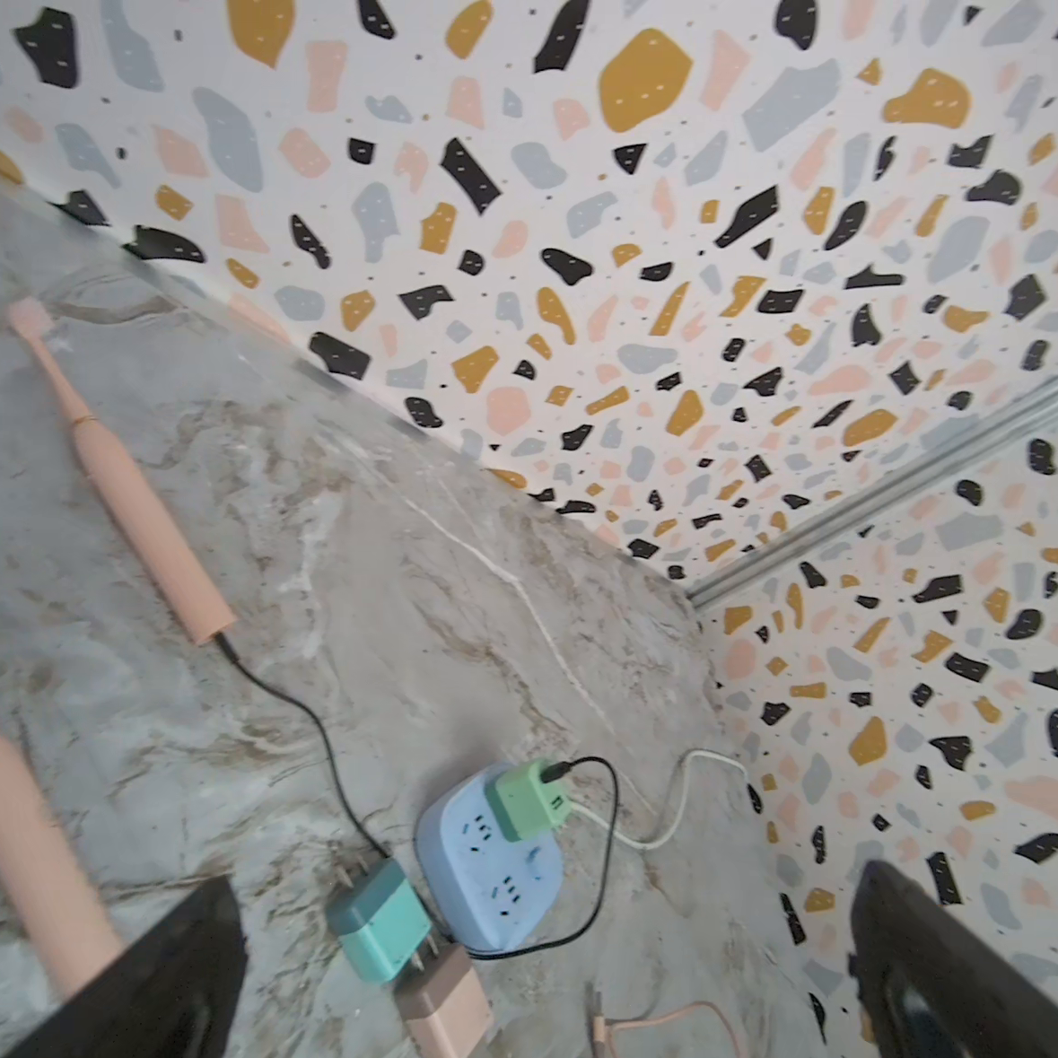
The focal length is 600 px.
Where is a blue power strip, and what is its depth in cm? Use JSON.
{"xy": [491, 877], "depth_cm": 39.3}
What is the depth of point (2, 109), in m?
0.39
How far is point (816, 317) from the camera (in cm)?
62.0
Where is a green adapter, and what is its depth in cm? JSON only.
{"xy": [527, 801], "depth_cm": 40.0}
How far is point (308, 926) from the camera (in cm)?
32.7
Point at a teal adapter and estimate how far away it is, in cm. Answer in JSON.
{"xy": [378, 917], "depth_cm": 33.0}
